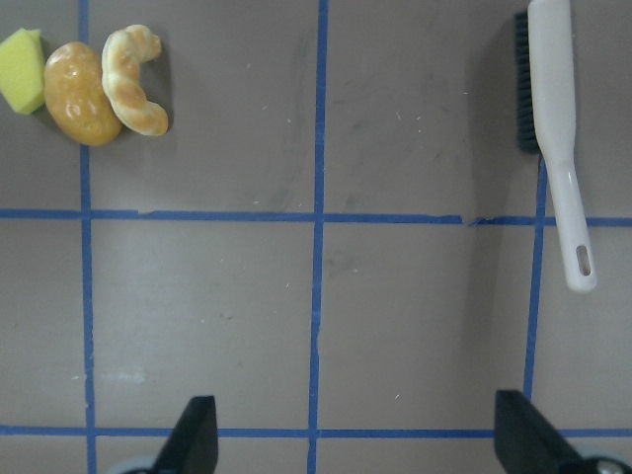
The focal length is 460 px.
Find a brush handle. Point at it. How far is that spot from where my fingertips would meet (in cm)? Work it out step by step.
Where the fingertips would meet: at (352, 403), depth ≈ 16.0 cm
Brush handle: at (576, 247), depth ≈ 41.0 cm
Forward = object depth − fingertip depth = 41.0 − 16.0 = 25.0 cm
Right of the fingertips ≈ 22.0 cm
Down from the fingertips ≈ -5.0 cm
Total distance = √(forward² + right² + down²) = √(25.0² + 22.0² + (-5.0)²) = 33.7 cm
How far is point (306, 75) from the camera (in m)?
0.468
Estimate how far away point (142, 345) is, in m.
0.496
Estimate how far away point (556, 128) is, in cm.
42.6
